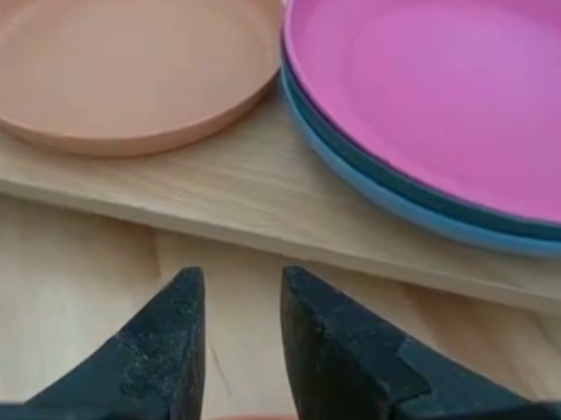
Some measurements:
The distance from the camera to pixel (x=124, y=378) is 2.5 in.
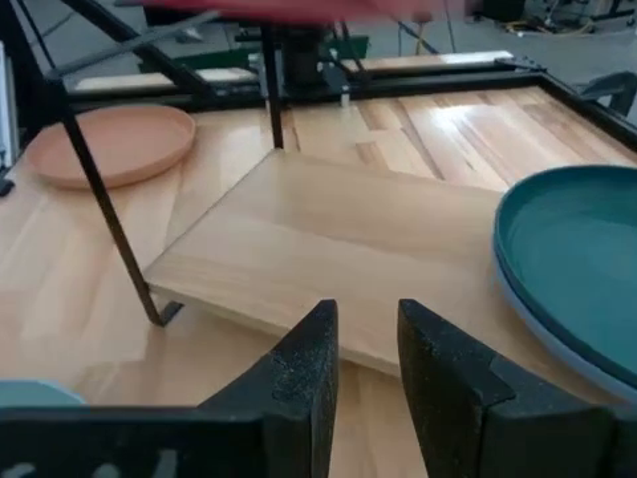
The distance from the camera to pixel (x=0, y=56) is 20.1 in.
